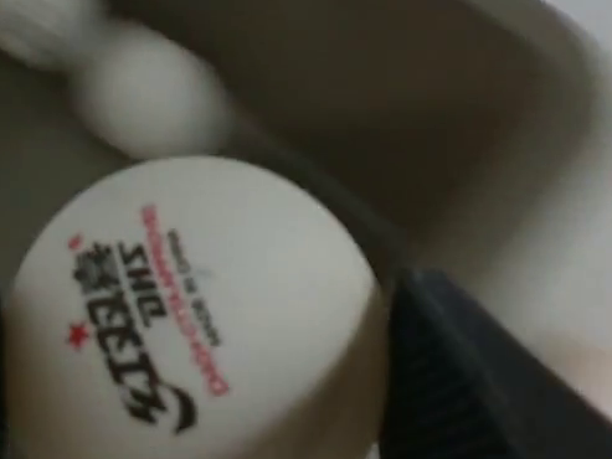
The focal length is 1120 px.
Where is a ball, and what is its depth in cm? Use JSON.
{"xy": [199, 330], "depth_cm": 10.2}
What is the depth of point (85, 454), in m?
0.101
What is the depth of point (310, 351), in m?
0.104
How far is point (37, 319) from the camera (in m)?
0.106
